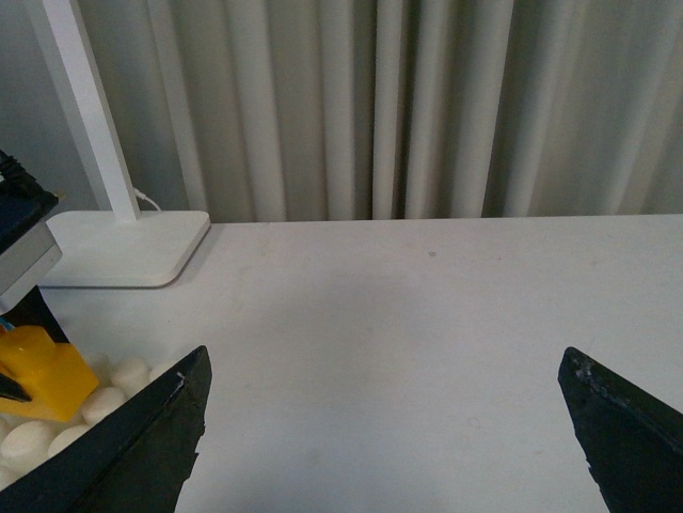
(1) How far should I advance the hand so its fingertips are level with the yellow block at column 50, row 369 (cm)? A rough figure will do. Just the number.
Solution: 9
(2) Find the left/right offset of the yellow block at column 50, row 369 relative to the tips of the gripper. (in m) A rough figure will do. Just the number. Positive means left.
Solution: 0.16
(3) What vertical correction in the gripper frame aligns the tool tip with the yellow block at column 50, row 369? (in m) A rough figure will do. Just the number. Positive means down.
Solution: 0.09
